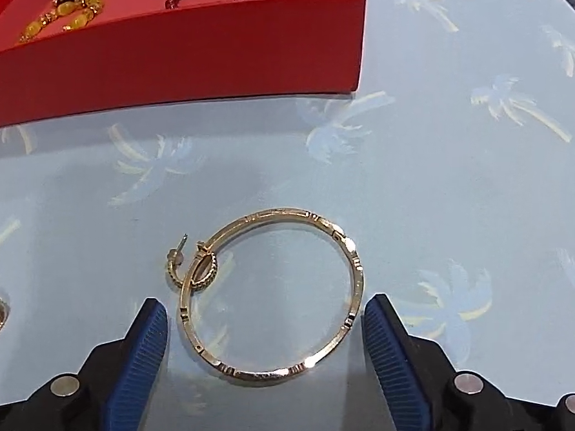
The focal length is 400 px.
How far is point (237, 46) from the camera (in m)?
0.152
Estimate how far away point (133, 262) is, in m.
0.140
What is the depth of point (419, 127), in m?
0.161
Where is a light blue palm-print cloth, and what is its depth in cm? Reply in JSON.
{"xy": [494, 168], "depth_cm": 14.6}
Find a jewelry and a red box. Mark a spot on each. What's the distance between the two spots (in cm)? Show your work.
Jewelry: at (200, 275), depth ≈ 13.4 cm
Red box: at (297, 40), depth ≈ 14.9 cm
Gap in the image plane ≈ 9.6 cm
Depth gap = 14.9 - 13.4 = 1.5 cm
Distance = sqrt(gap in the image plane^2 + depth gap^2) = sqrt(9.6^2 + 1.5^2) = 9.7 cm
